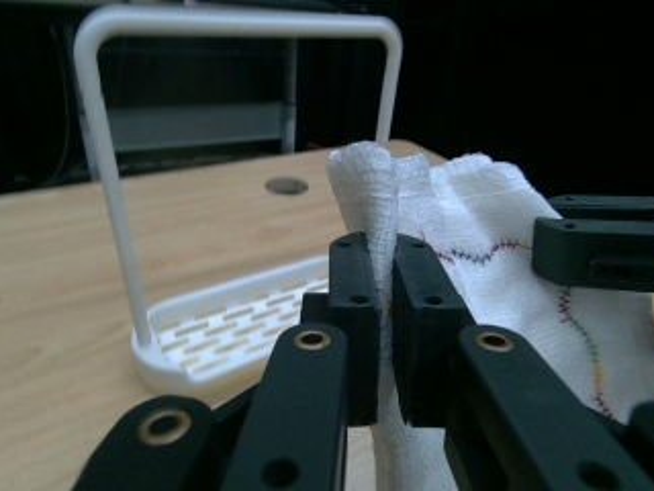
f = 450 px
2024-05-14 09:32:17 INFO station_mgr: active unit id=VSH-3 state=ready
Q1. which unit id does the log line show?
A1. The log shows unit id VSH-3.

Q2. What distance is the surface at (80, 391) from the camera at? [cm]
A2. The picture puts the surface at (80, 391) at a depth of 25cm.

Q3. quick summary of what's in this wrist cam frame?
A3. A black gripper is pinching a white cloth with colored stitching, with a white rack behind it on a light wood table and another black gripper part at the right.

Q4. Pick the farther one: the surface at (471, 389) or the white cloth at (503, 226).
A4. Between the surface at (471, 389) and the white cloth at (503, 226), the greater distance from the camera belongs to the white cloth at (503, 226).

Q5. Please give distance of the white cloth at (503, 226) from the surface at (471, 389). [cm]
A5. The actual distance between the white cloth at (503, 226) and the surface at (471, 389) is close to 10cm.

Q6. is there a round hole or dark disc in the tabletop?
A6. Yes, near the back.

